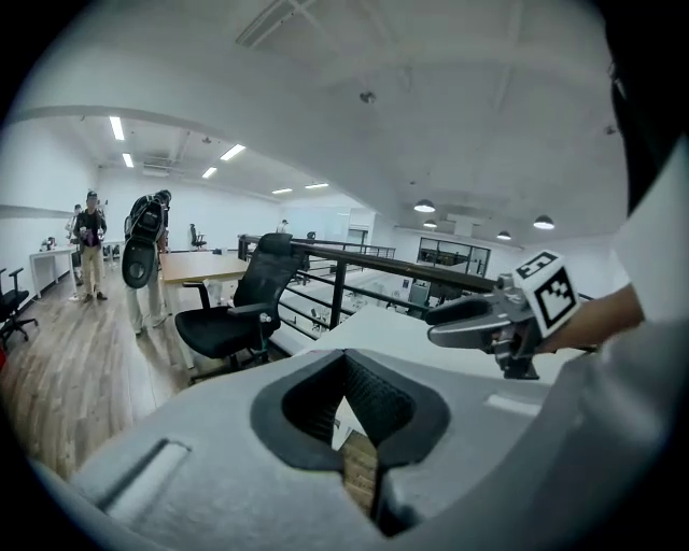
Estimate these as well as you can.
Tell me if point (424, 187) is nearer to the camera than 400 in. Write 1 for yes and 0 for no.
1
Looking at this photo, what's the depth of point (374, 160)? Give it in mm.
Somewhere near 3661 mm.
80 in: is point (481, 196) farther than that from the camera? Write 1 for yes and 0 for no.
1
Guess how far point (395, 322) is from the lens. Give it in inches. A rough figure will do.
Maybe 29 in.
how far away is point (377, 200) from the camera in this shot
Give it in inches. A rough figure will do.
That's 185 in.
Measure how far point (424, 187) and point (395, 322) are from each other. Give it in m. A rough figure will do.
Around 5.67 m, point to point.
